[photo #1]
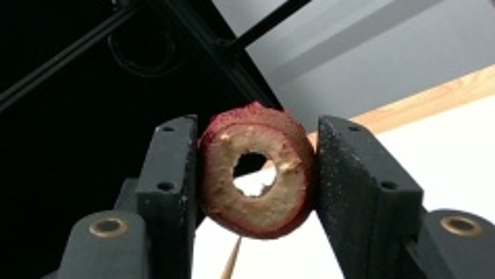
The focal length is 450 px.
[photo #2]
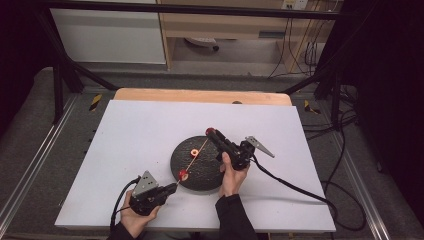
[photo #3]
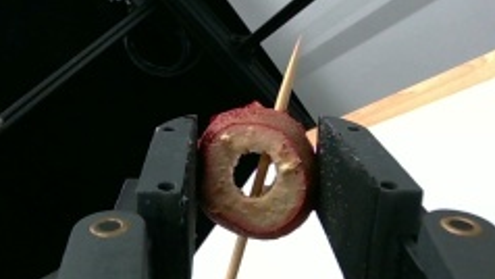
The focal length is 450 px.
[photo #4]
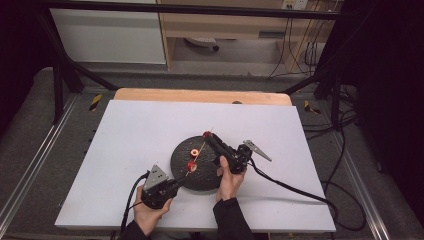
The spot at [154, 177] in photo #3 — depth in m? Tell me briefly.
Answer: Close to 0.08 metres.
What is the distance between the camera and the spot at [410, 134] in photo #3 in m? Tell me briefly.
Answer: Maybe 0.40 metres.
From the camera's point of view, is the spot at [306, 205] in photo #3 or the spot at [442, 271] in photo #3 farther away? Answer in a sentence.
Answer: The farther one is the spot at [306, 205] in photo #3.
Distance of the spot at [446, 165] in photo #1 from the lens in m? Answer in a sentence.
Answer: That's 0.34 metres.
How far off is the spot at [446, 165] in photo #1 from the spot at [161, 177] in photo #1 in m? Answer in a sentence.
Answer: I get 0.30 metres.
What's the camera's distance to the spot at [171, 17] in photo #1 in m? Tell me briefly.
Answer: Approximately 1.40 metres.
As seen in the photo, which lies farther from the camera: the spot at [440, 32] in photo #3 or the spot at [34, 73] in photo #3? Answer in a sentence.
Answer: My answer is the spot at [440, 32] in photo #3.
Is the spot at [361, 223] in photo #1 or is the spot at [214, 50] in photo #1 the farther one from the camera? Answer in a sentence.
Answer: The spot at [214, 50] in photo #1 is the more distant one.
